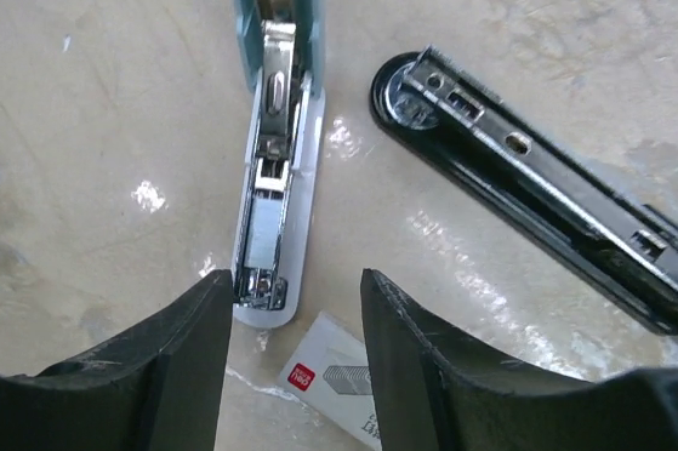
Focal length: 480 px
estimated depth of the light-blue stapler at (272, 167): 181 millimeters
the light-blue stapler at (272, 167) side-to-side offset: 9 millimeters left
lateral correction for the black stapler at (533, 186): right
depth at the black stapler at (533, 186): 168 millimeters
